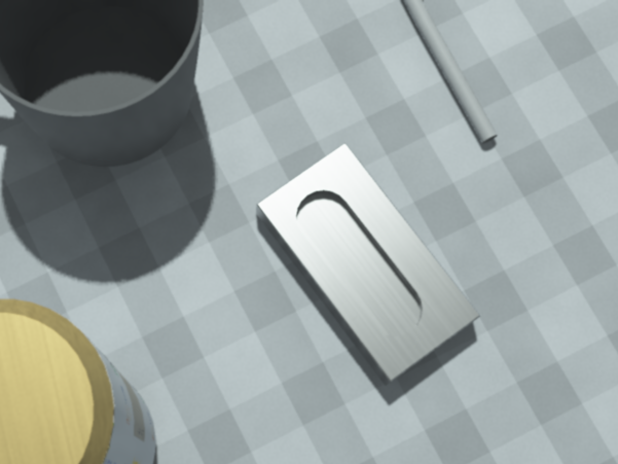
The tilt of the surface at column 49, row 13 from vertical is 6 degrees.
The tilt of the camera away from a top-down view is 15 degrees.
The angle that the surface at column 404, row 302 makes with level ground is 0 degrees.
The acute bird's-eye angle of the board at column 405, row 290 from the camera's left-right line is 53 degrees.
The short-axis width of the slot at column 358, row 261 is 2 cm.
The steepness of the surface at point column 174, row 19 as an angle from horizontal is 84 degrees.
